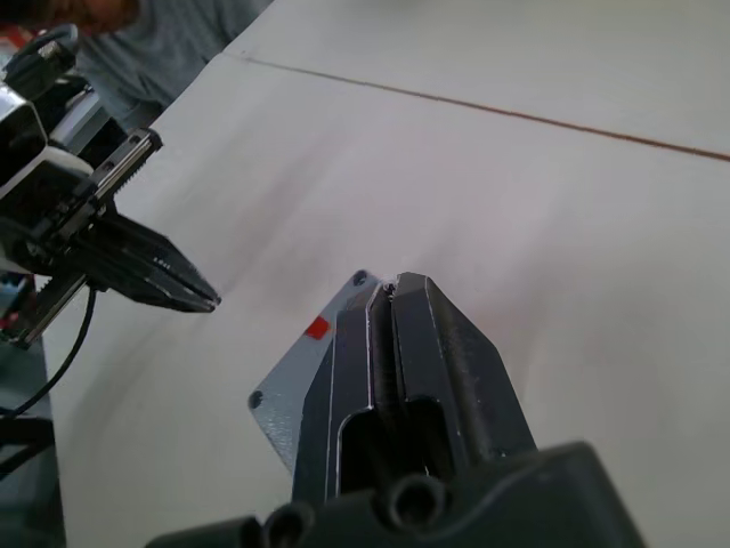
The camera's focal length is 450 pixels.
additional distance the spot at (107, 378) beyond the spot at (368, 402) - 8.5 in
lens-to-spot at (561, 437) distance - 6.5 in
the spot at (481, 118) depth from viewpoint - 11.2 in
